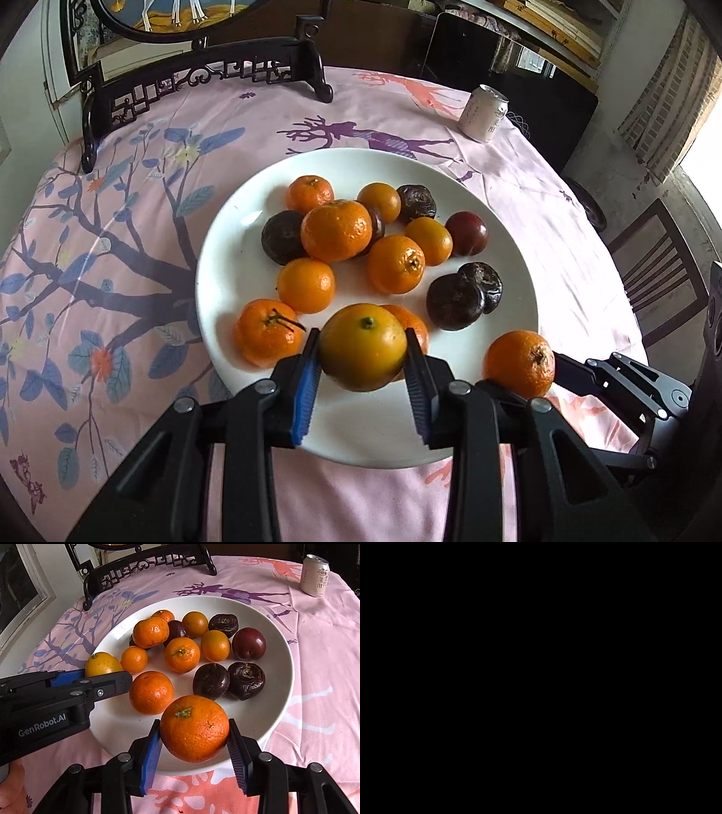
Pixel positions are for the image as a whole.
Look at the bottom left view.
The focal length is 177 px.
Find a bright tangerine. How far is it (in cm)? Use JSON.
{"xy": [194, 728], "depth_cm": 9.4}
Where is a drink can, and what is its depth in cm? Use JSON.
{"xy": [315, 575], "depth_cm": 25.8}
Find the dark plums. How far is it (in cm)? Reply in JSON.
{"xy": [228, 680], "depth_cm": 16.1}
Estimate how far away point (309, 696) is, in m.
0.171
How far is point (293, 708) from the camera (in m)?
0.168
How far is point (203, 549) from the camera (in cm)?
37.5
